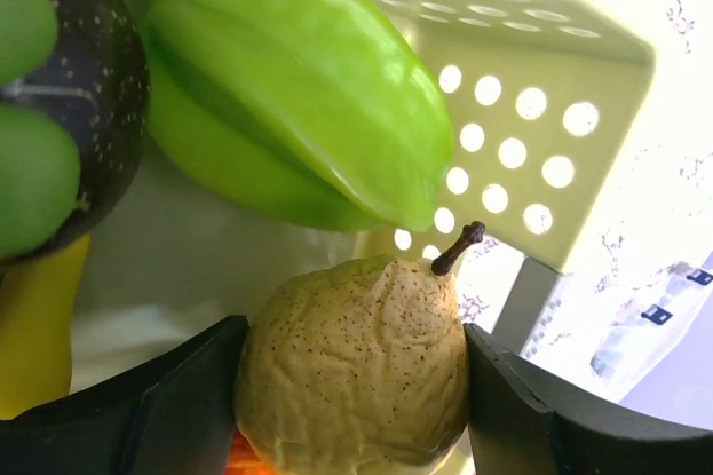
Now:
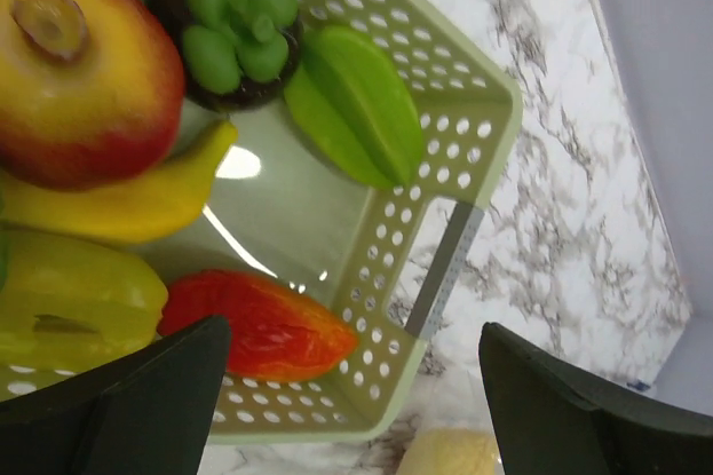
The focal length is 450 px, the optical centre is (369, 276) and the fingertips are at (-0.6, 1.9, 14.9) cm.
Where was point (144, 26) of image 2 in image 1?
out of view
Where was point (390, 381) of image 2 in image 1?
out of view
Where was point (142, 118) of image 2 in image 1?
out of view
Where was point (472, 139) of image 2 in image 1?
[553, 137]
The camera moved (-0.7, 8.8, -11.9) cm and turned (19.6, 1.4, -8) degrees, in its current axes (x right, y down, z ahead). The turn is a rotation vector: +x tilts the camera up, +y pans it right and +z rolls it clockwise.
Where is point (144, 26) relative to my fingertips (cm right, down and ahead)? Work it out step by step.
Same point in image 1: out of view, so can't triangulate
Depth ~ 14.0 cm
Right of the camera ~ -7.1 cm
Down from the camera ~ -7.9 cm
Offset = (right, down, depth) - fingertips = (-7.1, -7.9, 14.0) - (-0.6, 1.9, 14.9) = (-6.5, -9.8, -0.9) cm
Would closing now pinch that exact spot? no
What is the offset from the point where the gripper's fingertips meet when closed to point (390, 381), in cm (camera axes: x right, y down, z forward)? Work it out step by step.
Same point in image 1: out of view, so can't triangulate
Depth ~ 26.1 cm
Right of the camera = (x - centre x) * depth / focal length = (390 - 369) * 26.1 / 450 = 1.2 cm
Down from the camera = (y - centre y) * depth / focal length = (381 - 276) * 26.1 / 450 = 6.1 cm
Offset = (right, down, depth) - fingertips = (1.2, 6.1, 26.1) - (-0.6, 1.9, 14.9) = (1.8, 4.2, 11.2) cm
Would closing now pinch that exact spot? no
